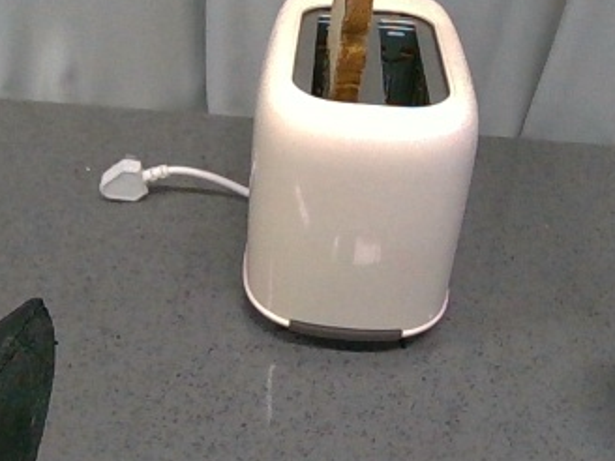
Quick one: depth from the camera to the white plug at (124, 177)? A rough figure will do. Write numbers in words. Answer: twenty-three inches
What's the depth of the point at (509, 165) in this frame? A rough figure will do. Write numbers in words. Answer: twenty-seven inches
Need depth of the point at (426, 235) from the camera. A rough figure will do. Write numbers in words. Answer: seventeen inches
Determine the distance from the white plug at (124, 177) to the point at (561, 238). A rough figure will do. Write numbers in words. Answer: fourteen inches
